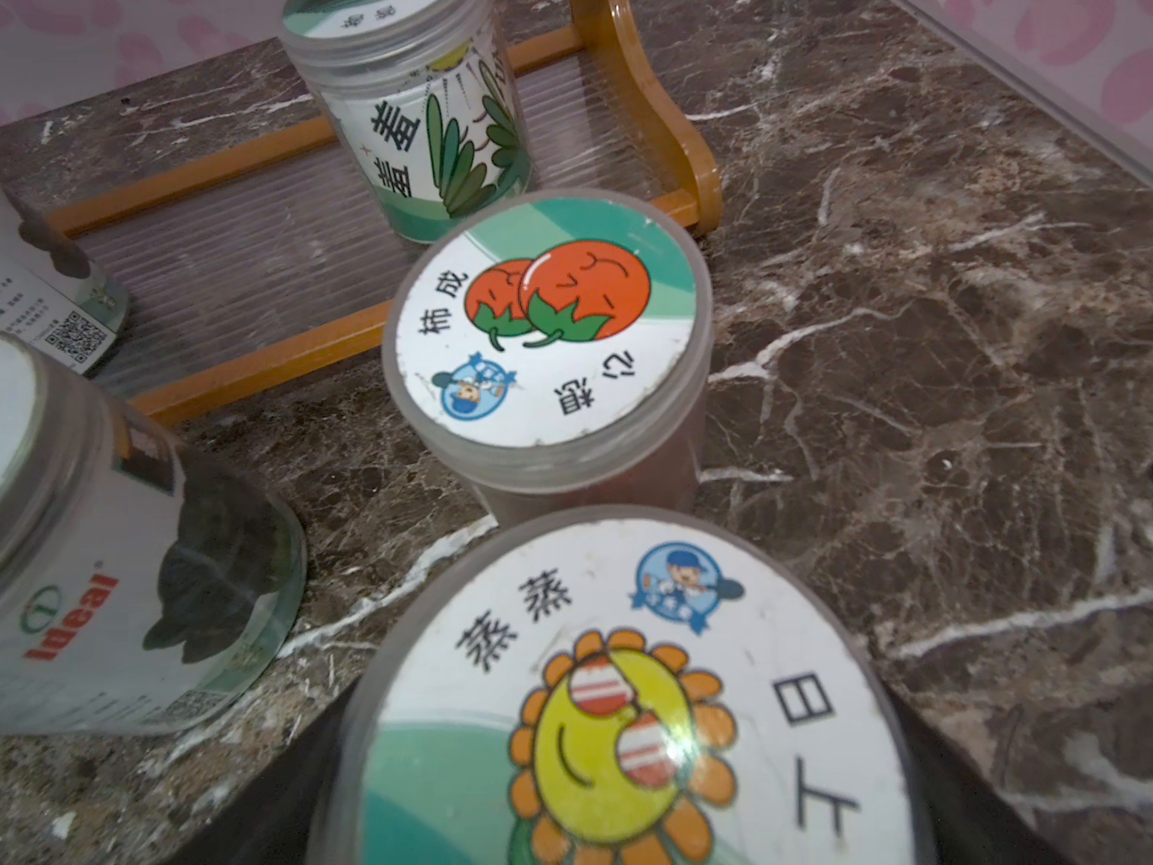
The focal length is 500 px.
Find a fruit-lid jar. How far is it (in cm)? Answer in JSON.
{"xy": [391, 40], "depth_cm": 18.3}
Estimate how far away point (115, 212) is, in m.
0.317
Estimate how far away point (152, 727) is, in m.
0.161
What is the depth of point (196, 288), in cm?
28.6
